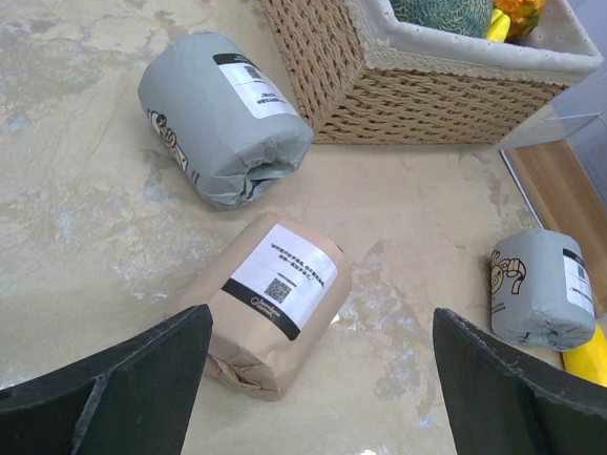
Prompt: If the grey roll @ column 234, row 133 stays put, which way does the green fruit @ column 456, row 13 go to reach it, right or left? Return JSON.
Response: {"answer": "left"}

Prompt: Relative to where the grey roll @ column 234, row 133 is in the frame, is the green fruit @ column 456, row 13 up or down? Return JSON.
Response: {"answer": "up"}

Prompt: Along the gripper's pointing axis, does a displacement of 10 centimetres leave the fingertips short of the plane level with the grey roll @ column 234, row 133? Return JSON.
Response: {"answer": true}

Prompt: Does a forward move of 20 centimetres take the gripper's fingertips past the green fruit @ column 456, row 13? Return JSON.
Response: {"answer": false}

